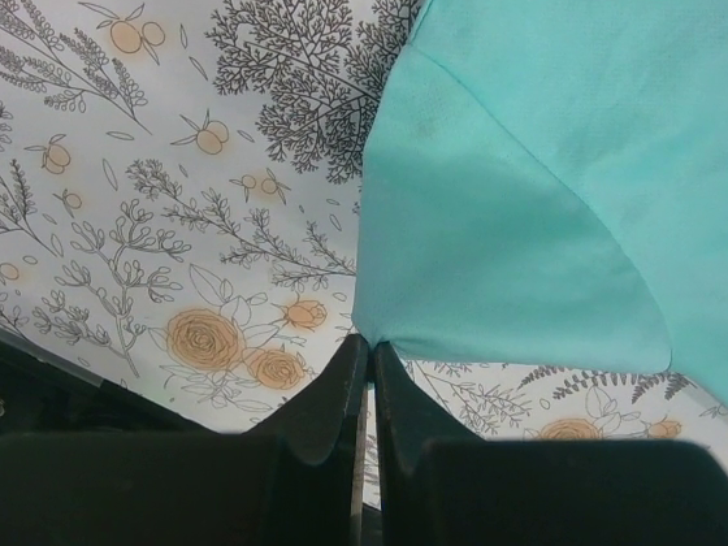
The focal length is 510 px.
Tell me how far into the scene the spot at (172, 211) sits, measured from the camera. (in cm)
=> The spot at (172, 211) sits about 23.1 centimeters away.
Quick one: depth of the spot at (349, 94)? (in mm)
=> 206 millimeters.
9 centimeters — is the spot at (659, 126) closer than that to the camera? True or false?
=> false
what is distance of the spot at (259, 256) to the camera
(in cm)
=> About 24.1 centimeters from the camera.
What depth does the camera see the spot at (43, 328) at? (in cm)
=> About 26.2 centimeters from the camera.
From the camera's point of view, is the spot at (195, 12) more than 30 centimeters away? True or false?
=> false
